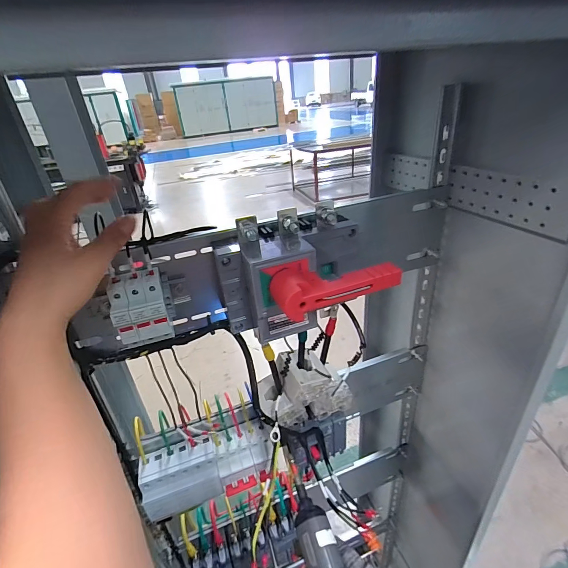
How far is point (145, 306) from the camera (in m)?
0.348
